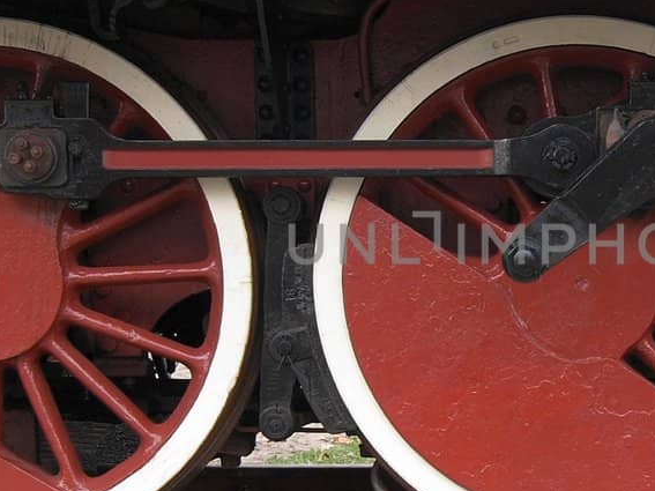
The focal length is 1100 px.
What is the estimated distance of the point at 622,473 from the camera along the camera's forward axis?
264 cm

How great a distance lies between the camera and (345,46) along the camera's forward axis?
298 cm

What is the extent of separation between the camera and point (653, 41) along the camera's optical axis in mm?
2620

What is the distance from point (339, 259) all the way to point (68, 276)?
0.69 metres

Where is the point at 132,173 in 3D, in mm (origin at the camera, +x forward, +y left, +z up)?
(2793, 455, 173)

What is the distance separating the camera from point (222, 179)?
9.31 ft

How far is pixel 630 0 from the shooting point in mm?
2795

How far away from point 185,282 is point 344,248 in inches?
22.6

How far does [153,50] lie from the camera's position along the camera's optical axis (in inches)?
122

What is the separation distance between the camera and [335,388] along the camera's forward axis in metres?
2.80

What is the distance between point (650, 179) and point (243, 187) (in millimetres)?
1040

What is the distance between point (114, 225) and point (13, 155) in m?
0.29

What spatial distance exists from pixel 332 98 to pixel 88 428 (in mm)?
1151

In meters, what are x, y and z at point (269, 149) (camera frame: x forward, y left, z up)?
(2.71, 0.13, 0.23)

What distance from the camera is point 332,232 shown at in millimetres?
2763

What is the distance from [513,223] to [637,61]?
56 centimetres

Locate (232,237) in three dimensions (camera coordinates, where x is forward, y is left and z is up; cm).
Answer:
(284, 23, 2)

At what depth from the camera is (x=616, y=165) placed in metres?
2.41
